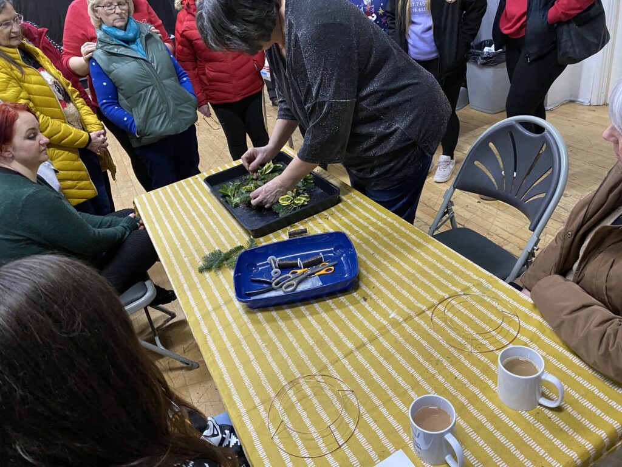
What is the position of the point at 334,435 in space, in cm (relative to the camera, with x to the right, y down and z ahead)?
(4, 38, 81)

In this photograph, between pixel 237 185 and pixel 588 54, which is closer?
pixel 237 185

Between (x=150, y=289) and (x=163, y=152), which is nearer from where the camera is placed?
(x=150, y=289)

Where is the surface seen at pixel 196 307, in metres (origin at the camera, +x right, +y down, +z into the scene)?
(-0.31, 0.20, 1.18)

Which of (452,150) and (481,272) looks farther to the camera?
(452,150)

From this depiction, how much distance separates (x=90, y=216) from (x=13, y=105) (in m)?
0.50

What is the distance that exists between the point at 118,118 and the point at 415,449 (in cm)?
215

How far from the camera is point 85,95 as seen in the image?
2535 mm

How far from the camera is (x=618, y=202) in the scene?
3.24 ft

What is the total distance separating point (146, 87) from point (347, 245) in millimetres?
1586

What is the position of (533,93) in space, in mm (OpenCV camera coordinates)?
(1238, -777, 2402)

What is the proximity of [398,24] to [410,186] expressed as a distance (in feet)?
6.07

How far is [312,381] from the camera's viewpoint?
3.00 ft

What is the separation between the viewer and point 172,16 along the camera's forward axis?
5586mm

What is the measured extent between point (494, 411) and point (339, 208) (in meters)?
0.86

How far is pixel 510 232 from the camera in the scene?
243cm

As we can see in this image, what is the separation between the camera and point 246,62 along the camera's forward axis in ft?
8.75

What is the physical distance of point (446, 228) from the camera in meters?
2.49

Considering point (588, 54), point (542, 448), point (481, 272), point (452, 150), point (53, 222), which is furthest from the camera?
point (452, 150)

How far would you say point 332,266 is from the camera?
1216 millimetres

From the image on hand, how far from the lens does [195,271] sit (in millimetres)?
1321

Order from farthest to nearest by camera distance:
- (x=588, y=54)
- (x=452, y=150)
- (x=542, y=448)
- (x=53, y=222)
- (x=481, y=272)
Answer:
1. (x=452, y=150)
2. (x=588, y=54)
3. (x=53, y=222)
4. (x=481, y=272)
5. (x=542, y=448)

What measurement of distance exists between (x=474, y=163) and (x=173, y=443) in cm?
136
